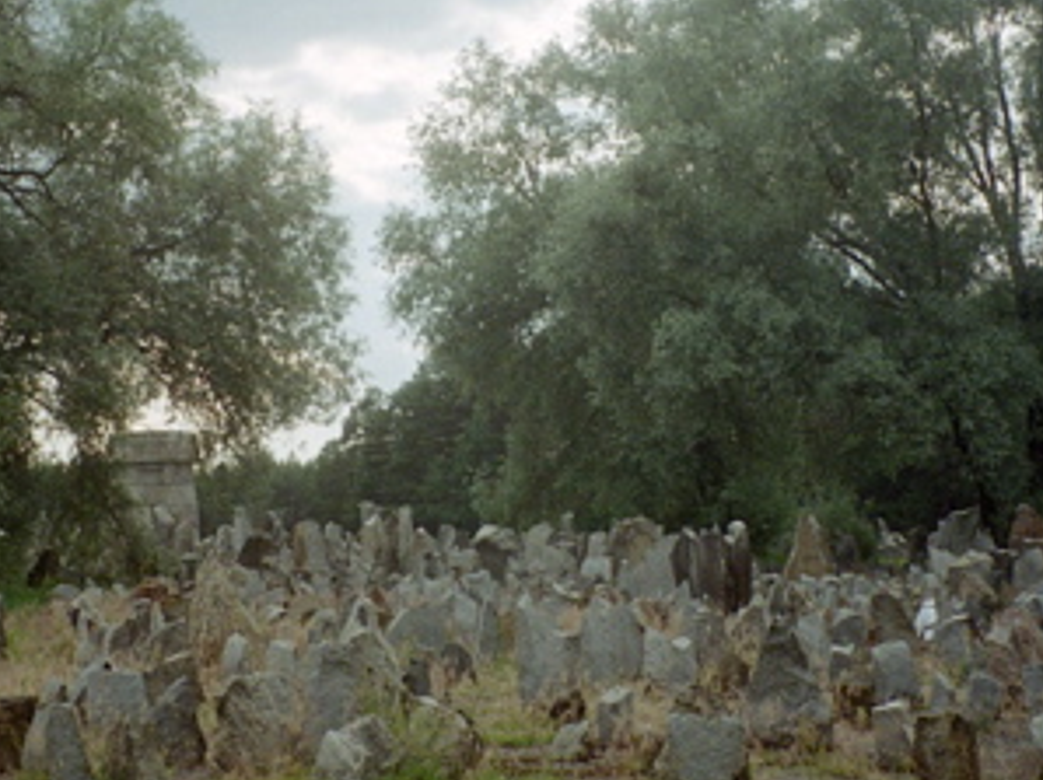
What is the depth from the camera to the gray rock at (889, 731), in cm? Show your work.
Edge pixels: (895, 699), (895, 773)
Physical size across the view ~ 36.6 cm
Apparent size = 773 - 699 = 74 px
Focal length ~ 1530 px
Distance = focal length * physical size / apparent size = 1530 * 36.6 / 74 = 756.7 cm
